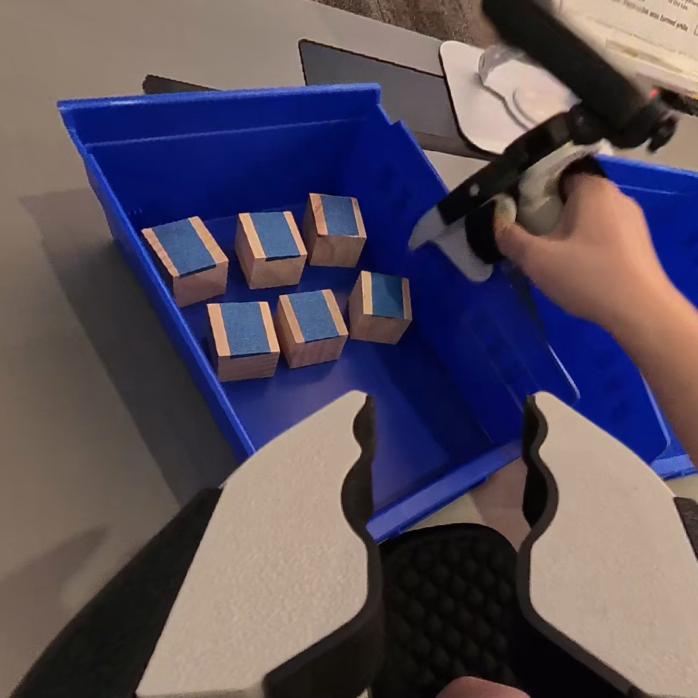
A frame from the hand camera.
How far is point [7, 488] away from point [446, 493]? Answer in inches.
roughly 10.0 inches
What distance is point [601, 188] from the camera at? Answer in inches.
roughly 12.4 inches
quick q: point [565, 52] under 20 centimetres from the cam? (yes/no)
no
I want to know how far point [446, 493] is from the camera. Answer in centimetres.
roughly 33.4 centimetres
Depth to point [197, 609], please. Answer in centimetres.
roughly 7.2 centimetres
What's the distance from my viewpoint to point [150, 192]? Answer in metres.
roughly 0.415 metres
